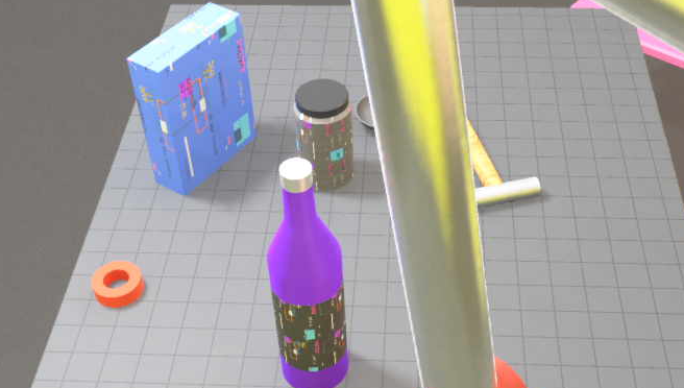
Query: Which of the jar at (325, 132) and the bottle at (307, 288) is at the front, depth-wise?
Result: bottle
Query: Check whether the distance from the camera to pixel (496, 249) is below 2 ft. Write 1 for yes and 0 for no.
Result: 0
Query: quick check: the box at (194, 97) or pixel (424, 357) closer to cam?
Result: pixel (424, 357)
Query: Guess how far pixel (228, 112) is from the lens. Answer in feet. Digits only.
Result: 4.4
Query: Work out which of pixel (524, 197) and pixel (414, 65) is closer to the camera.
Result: pixel (414, 65)
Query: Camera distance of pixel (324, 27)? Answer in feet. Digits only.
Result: 5.3
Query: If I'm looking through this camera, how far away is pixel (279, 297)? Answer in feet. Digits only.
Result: 3.2
